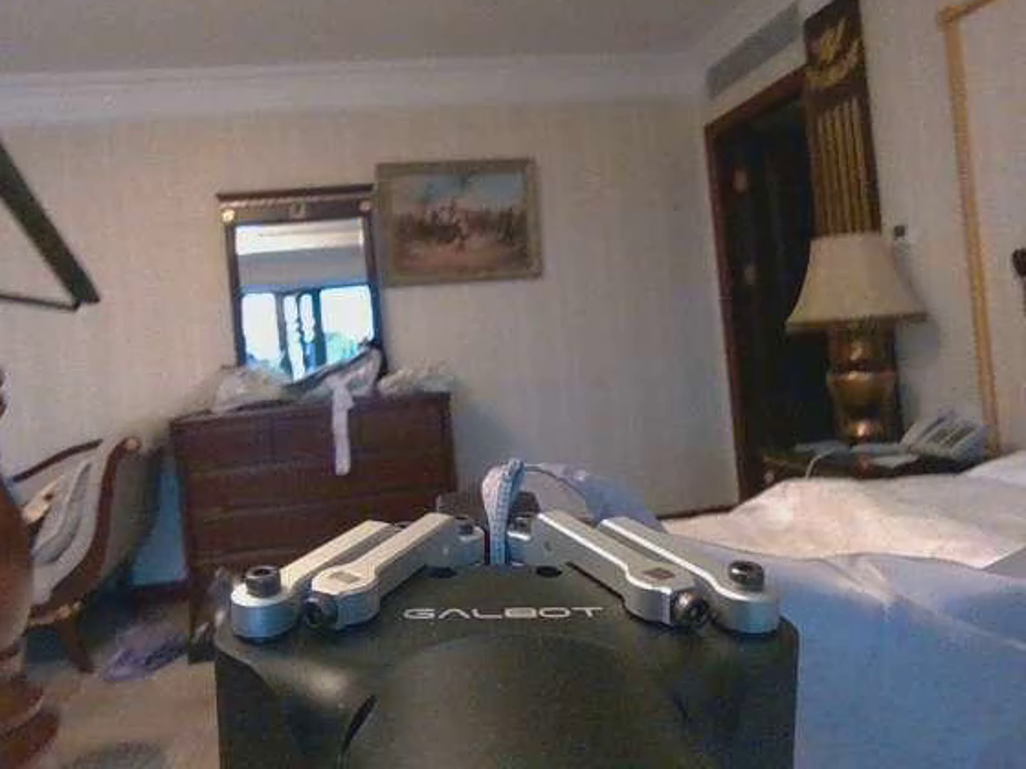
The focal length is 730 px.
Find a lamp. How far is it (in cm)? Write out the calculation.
Position in the image: (856, 296)
Endpoints: (831, 399), (880, 233)
Apparent size = sqrt((880 - 831)^2 + (399 - 233)^2) = 173 px
Physical size ≈ 59.8 cm
Distance = focal length * physical size / apparent size = 730 * 59.8 / 173 = 252.3 cm
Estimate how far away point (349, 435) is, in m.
3.072
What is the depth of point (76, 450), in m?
3.368
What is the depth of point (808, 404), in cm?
356.2
